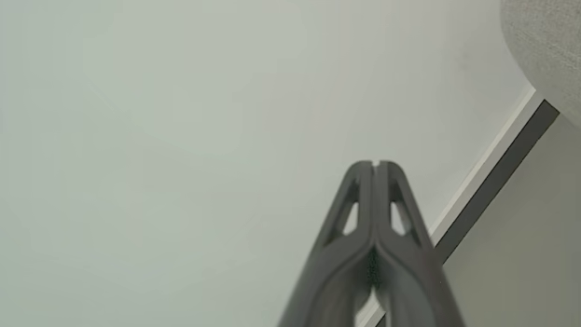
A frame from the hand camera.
Query: Taking the spot at column 297, row 93 as the closer one, how much farther is the spot at column 186, row 216? A rough figure will do. Tell me briefly.
Result: Estimated 10 centimetres.
Query: Quick one: depth of the spot at column 272, row 190? A rough figure will do. Tell me briefly.
Result: Approximately 76 centimetres.
Query: What depth would a depth sensor at the camera report for the spot at column 133, row 129? A rough figure will do. Tell me briefly.
Result: Looks like 72 centimetres.
Query: Estimate the distance between the camera and the spot at column 235, row 94. A rough figure will do. Answer in a sentence.
Result: I'd say 69 centimetres.
Query: How far off is the spot at column 416, row 74 from whoever took this picture? A rough figure will do. Answer in a sentence.
Result: It's 67 centimetres away.
Query: How far does the spot at column 53, row 83 lie from the point of view of this shot? A rough figure will do. Tell me briefly.
Result: 68 centimetres from the camera.
